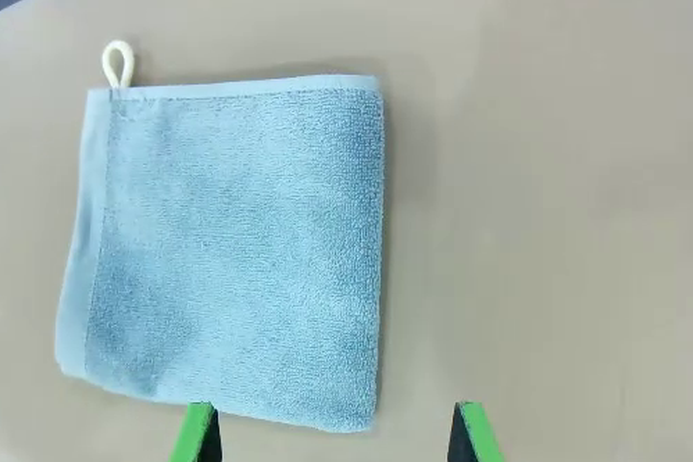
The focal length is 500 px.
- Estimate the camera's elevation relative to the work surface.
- The camera is 9.7in above the work surface.
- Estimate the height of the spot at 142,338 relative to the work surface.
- The spot at 142,338 is 0.8in above the work surface.
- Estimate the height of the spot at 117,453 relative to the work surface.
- Relative to the work surface, the height of the spot at 117,453 is 0.0in.
